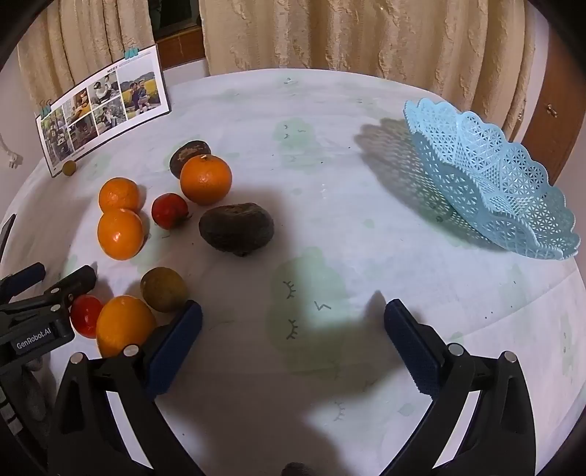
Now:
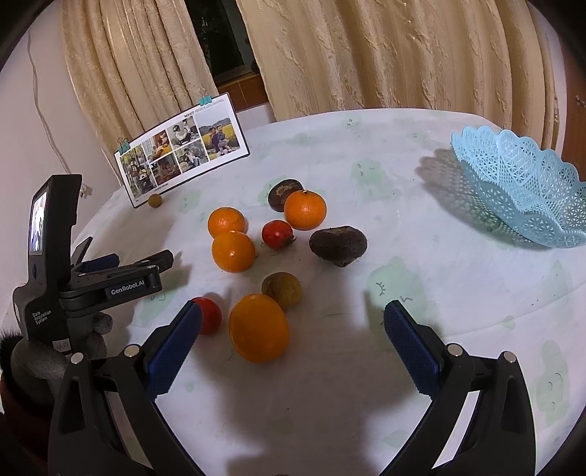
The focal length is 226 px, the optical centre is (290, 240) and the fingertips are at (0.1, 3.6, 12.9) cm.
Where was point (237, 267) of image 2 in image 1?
[122, 253]
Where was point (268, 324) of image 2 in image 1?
[131, 339]
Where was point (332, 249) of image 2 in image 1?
[224, 236]
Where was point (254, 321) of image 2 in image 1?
[115, 336]
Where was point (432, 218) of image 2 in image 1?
[367, 197]
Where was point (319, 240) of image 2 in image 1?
[208, 224]
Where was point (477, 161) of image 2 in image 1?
[431, 138]
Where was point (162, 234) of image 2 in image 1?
[68, 209]
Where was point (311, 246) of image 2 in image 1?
[200, 231]
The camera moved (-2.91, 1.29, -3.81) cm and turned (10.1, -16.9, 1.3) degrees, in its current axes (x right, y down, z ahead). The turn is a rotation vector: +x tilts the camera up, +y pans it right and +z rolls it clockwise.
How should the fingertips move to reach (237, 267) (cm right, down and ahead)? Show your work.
Match in image 1: (122, 253)
Lens distortion: too large to triangulate
Depth: about 18.3 cm
Right of the camera: about -4.4 cm
Down from the camera: about 2.3 cm
Offset = (right, down, depth) - fingertips = (-4.4, 2.3, 18.3) - (0.1, 3.6, 12.9) = (-4.5, -1.3, 5.4) cm
Would closing now pinch that exact spot? no
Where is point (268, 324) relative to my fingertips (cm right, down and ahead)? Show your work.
Match in image 1: (131, 339)
Lens distortion: too large to triangulate
Depth: about 12.2 cm
Right of the camera: about -1.3 cm
Down from the camera: about 4.8 cm
Offset = (right, down, depth) - fingertips = (-1.3, 4.8, 12.2) - (0.1, 3.6, 12.9) = (-1.4, 1.2, -0.7) cm
Would closing now pinch that exact spot? yes
